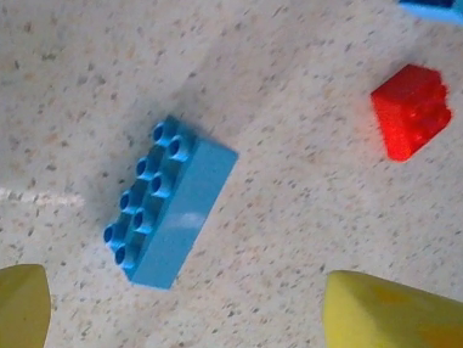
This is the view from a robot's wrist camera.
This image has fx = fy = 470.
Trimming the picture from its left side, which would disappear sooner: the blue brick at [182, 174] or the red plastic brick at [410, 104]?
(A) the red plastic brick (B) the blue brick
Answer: (B)
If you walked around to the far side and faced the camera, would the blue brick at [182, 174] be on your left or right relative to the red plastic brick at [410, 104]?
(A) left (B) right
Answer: (B)
